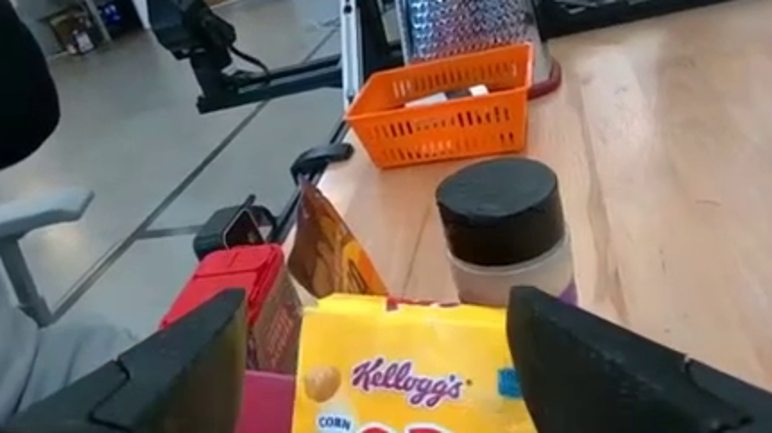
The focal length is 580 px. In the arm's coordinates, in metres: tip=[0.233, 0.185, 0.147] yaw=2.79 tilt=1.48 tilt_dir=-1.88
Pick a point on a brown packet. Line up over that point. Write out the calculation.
Brown packet: at (330, 263)
Spot straight below the gripper: below the picture
Offset right in the picture: about -0.022 m
Offset up in the picture: about 0.088 m
Picture right, in the arm's axes = (cos(yaw), sin(yaw)) = (cos(2.79), sin(2.79)) = (-0.939, 0.344)
Picture up, in the arm's axes = (-sin(yaw), cos(yaw)) = (-0.344, -0.939)
Move = offset right * picture right + offset up * picture up = -0.022 * (-0.939, 0.344) + 0.088 * (-0.344, -0.939) = (-0.010, -0.090) m
Goal = tip + move = (0.233, 0.185) + (-0.010, -0.090) = (0.223, 0.095) m
Distance to move = sqrt((-0.010)^2 + (-0.090)^2) = 0.091 m
Lined up before the move (within 0.02 m)? 0.091 >= 0.02, so no
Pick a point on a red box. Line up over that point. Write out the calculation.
Red box: at (248, 269)
Spot straight below the gripper: below the picture
Offset right in the picture: about -0.073 m
Offset up in the picture: about 0.150 m
Picture right, in the arm's axes = (cos(yaw), sin(yaw)) = (cos(2.79), sin(2.79)) = (-0.939, 0.344)
Picture up, in the arm's axes = (-sin(yaw), cos(yaw)) = (-0.344, -0.939)
Move = offset right * picture right + offset up * picture up = -0.073 * (-0.939, 0.344) + 0.150 * (-0.344, -0.939) = (0.017, -0.166) m
Goal = tip + move = (0.233, 0.185) + (0.017, -0.166) = (0.250, 0.019) m
Distance to move = sqrt(0.017^2 + (-0.166)^2) = 0.167 m
Lined up before the move (within 0.02 m)? 0.167 >= 0.02, so no
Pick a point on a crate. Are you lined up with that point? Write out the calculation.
Crate: at (463, 127)
Spot straight below the gripper: below the picture
Offset right in the picture: about 0.068 m
Offset up in the picture: about 0.355 m
Picture right, in the arm's axes = (cos(yaw), sin(yaw)) = (cos(2.79), sin(2.79)) = (-0.939, 0.344)
Picture up, in the arm's axes = (-sin(yaw), cos(yaw)) = (-0.344, -0.939)
Move = offset right * picture right + offset up * picture up = 0.068 * (-0.939, 0.344) + 0.355 * (-0.344, -0.939) = (-0.186, -0.310) m
Goal = tip + move = (0.233, 0.185) + (-0.186, -0.310) = (0.047, -0.125) m
Distance to move = sqrt((-0.186)^2 + (-0.310)^2) = 0.362 m
Lined up (within 0.02 m)? 0.362 >= 0.02, so no
